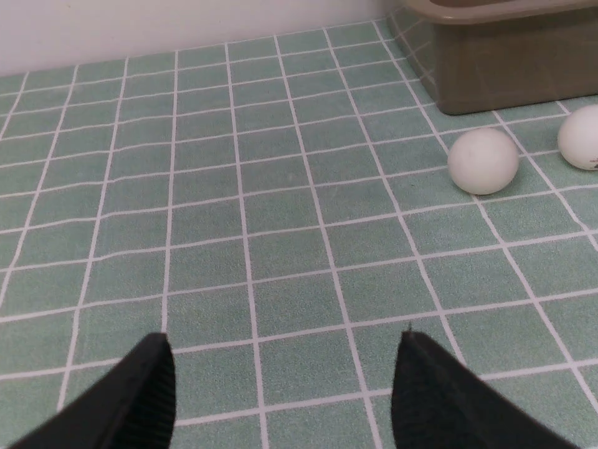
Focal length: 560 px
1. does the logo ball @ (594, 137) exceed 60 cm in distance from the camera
no
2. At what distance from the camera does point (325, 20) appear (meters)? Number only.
0.563
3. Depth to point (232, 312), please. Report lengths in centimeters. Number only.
30.2
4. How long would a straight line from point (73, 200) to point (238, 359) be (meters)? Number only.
0.182
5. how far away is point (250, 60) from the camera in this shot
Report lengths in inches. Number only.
20.5
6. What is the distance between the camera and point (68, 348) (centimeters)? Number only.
28.9
